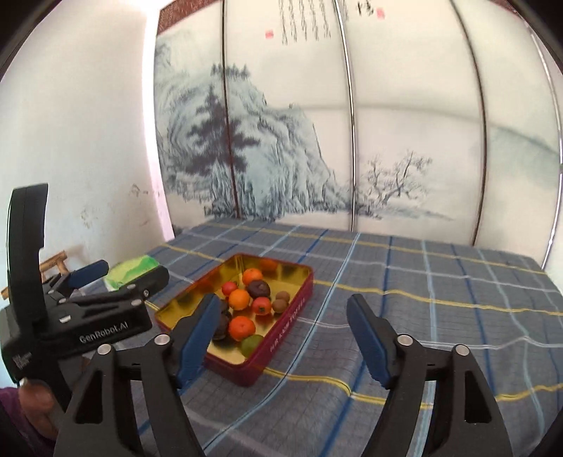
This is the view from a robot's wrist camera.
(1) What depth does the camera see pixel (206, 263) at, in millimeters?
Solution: 526mm.
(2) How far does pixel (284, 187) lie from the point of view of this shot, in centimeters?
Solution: 82.9cm.
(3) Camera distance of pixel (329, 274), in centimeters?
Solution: 45.5cm.
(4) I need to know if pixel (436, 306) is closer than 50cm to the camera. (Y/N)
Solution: Y.
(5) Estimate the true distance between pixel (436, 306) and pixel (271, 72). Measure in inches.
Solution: 34.9in.
